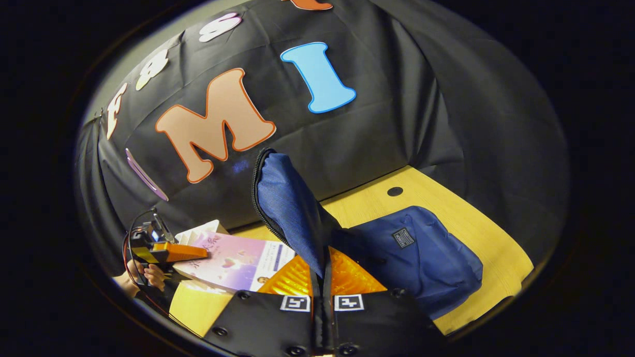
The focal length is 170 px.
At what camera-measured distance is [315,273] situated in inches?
3.63

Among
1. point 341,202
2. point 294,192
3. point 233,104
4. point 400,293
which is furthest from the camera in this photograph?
point 341,202

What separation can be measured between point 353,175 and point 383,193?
126mm

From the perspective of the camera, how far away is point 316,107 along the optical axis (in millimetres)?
448

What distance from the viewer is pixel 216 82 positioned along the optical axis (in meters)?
0.36

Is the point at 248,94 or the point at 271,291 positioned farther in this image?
the point at 248,94

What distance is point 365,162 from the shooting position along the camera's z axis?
55.2cm

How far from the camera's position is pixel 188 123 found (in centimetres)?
38.1

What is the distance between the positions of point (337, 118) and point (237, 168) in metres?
0.36

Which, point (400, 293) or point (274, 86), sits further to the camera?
point (274, 86)

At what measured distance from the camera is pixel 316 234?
12.2 centimetres

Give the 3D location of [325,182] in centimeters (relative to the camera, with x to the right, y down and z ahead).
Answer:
(2.7, 1.7, 56.5)

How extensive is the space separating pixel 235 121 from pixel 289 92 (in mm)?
187

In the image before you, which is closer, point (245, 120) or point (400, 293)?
point (400, 293)

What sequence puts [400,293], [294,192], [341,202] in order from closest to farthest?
[400,293] < [294,192] < [341,202]

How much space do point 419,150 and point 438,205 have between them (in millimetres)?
303

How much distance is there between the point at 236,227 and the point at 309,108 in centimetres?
61.4

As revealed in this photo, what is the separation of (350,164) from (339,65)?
0.39 metres

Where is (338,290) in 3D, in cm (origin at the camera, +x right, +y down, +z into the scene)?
(1.2, 7.3, 7.4)

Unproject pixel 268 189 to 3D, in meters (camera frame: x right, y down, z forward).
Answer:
(-0.035, 0.009, 0.114)

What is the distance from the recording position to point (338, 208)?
55.3 centimetres

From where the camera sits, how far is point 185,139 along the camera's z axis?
40.0 cm

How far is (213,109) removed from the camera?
1.281 feet
